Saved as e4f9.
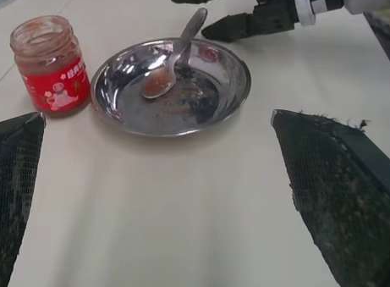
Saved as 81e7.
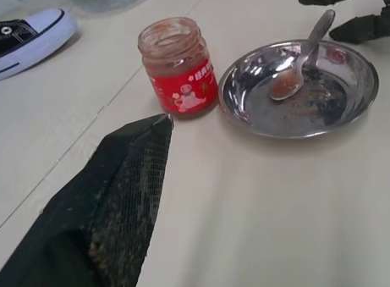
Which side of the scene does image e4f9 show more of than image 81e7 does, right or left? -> right
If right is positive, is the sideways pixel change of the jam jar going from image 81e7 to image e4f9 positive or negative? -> negative
